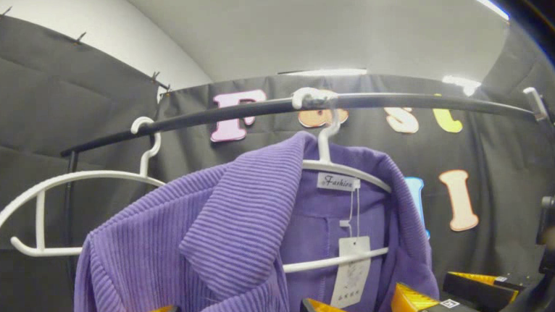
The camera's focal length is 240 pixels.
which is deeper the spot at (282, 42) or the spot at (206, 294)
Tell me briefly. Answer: The spot at (282, 42) is further away.
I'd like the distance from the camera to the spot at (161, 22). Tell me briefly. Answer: Looks like 1667 mm.
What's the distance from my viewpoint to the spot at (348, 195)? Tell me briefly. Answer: 226 mm from the camera.
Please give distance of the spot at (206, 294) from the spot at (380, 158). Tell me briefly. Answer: Around 220 mm, point to point.
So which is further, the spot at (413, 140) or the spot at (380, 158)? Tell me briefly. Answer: The farther one is the spot at (413, 140).
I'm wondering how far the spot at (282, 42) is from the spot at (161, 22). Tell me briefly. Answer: 1247 mm
